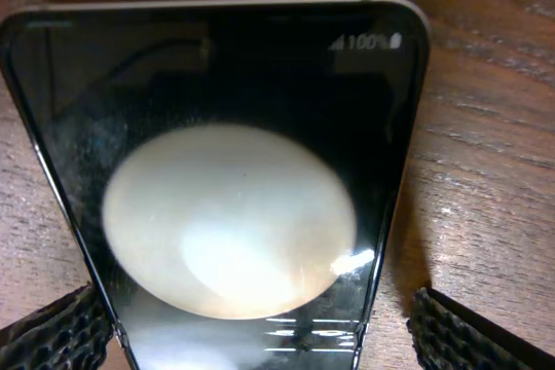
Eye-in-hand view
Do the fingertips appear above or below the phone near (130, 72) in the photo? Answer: The fingertips appear below the phone near (130, 72) in the photo.
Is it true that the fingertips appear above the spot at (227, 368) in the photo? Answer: Yes.
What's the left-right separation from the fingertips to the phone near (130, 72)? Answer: My estimate is 2.3 centimeters to the left.
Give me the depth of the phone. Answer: The phone sits about 5.6 centimeters away.
